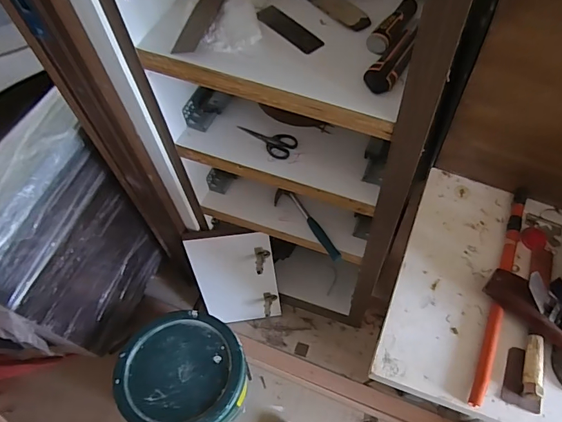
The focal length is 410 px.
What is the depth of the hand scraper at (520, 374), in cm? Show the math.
Edges: (532, 334), (523, 410)
Actual size ≈ 10.8 cm
Size in pixels = √((532 − 523)² + (410 − 334)²) = 77 px
Distance from the camera = focal length × actual size / size in pixels = 410 × 10.8 / 77 = 57.5 cm
